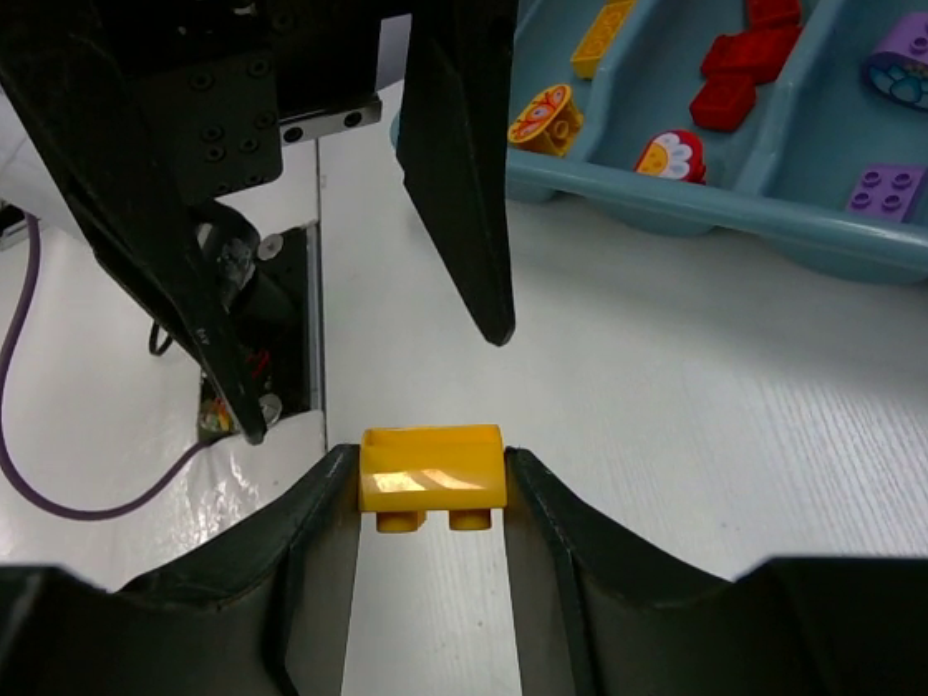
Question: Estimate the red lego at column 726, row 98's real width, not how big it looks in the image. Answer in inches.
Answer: Around 1.5 in

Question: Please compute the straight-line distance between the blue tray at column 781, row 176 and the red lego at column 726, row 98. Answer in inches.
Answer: Around 3.6 in

